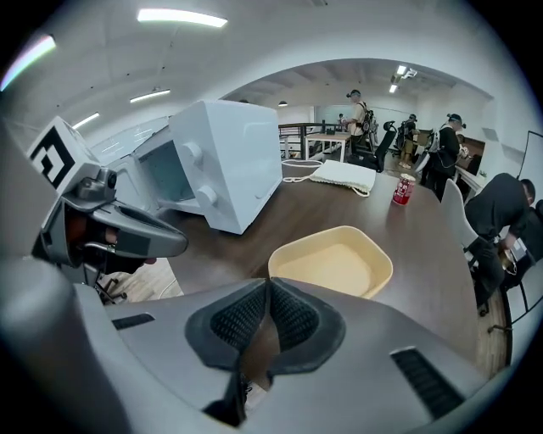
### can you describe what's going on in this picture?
a gripper is held over a dark brown table with a white microwave, a pale yellow container, a folded white cloth and a red can on it. another gripper with a black and white marker is on the left. several people in dark clothes and caps are around other tables in a bright white room behind.

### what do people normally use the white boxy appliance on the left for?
heating up food

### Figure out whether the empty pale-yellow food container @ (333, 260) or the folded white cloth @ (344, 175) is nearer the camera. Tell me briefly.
The empty pale-yellow food container.

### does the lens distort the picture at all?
yes, it's a wide fisheye view with curved lines and dark corners.

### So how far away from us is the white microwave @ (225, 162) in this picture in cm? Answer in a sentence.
I'd say 17.9 centimeters.

